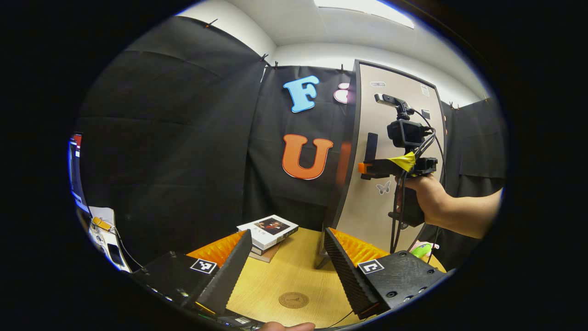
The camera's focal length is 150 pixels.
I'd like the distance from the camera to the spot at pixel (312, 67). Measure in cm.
90.8 cm

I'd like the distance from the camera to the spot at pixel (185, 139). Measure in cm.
53.5 cm

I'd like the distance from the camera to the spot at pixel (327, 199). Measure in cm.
84.8 cm

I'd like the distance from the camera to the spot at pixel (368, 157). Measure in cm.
35.9 cm

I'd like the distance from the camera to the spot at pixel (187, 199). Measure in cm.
57.1 cm

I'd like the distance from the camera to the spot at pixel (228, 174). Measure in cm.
80.8 cm

